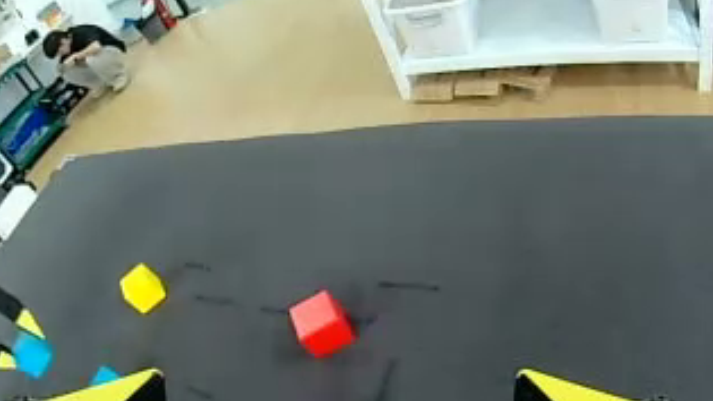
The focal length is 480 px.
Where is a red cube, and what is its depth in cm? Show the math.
Location: (324, 329)
Edges: (308, 298), (334, 351)
Span in the image = √((334 − 308)² + (351 − 298)²) = 59 px
True span ≈ 4.1 cm
Distance from the camera = focal length × true span ÷ span in the image = 480 × 4.1 ÷ 59 = 33.4 cm
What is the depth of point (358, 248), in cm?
38.5
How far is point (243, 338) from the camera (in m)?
0.367
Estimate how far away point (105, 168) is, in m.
0.709
